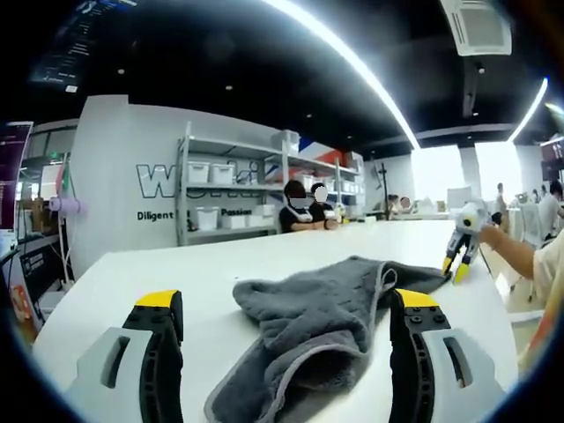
**Question:** Guess how far the white table located at (176, 264) is from the lens.
[1] 0.78 meters
[2] 0.54 meters
**Answer:** [2] 0.54 meters

**Question:** What distance separates the grey towel located at (317, 317) from the camera?
[1] 0.17 meters
[2] 0.05 meters
[3] 0.09 meters
[4] 0.31 meters
**Answer:** [1] 0.17 meters

**Question:** I'd like the distance from the camera to pixel (292, 194).
[1] 3.75 meters
[2] 7.48 meters
[3] 1.88 meters
**Answer:** [3] 1.88 meters

**Question:** Of pixel (225, 55) and pixel (279, 174), is the latter farther from the camera?
[1] Yes
[2] No
**Answer:** [1] Yes

**Question:** Is it the case that pixel (404, 226) is closer to the camera than pixel (140, 232)?
[1] Yes
[2] No
**Answer:** [1] Yes

**Question:** At what distance from the camera does pixel (134, 190) appear?
[1] 1.83 meters
[2] 2.60 meters
[3] 3.70 meters
**Answer:** [1] 1.83 meters

**Question:** How far off is pixel (162, 224) from whoever took this picture?
[1] 2.12 meters
[2] 0.60 meters
[3] 1.12 meters
[4] 0.32 meters
**Answer:** [1] 2.12 meters

